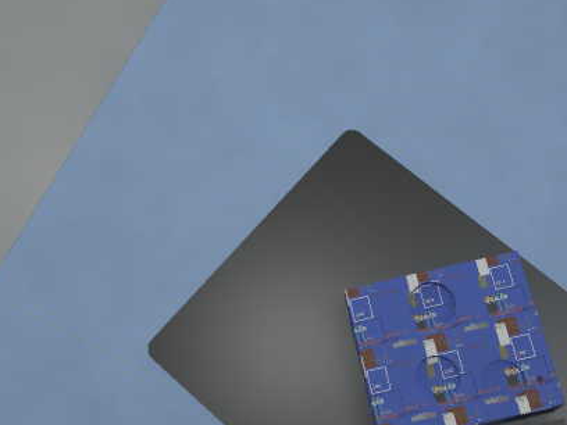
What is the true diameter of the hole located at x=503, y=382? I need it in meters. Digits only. 0.03
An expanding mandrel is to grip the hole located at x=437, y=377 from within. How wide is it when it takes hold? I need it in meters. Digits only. 0.03
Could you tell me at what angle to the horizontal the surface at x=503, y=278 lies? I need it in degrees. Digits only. 0
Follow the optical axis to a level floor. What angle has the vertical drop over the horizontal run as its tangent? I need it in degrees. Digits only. 70
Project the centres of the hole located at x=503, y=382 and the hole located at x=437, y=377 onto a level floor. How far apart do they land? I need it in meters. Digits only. 0.05
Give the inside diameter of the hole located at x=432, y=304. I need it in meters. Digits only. 0.04
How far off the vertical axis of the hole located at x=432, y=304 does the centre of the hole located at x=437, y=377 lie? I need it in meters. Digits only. 0.06
